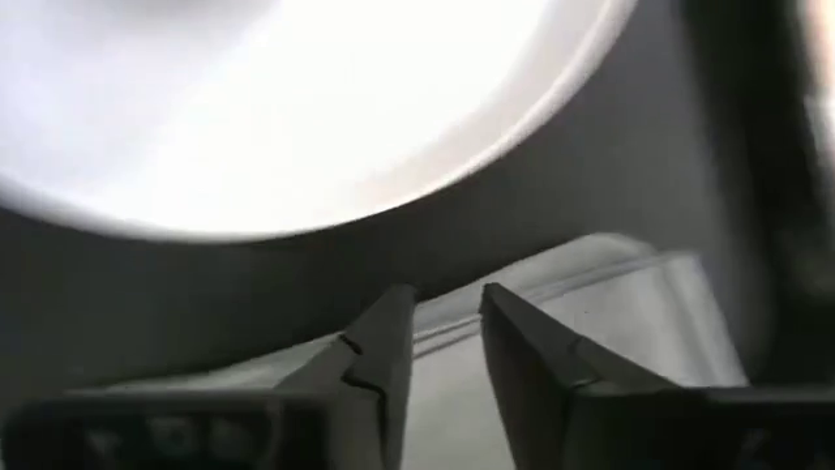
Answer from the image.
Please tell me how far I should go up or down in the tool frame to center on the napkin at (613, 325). 24 millimeters down
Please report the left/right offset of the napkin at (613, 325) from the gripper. 57 millimeters right
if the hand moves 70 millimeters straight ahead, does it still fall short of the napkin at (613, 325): No
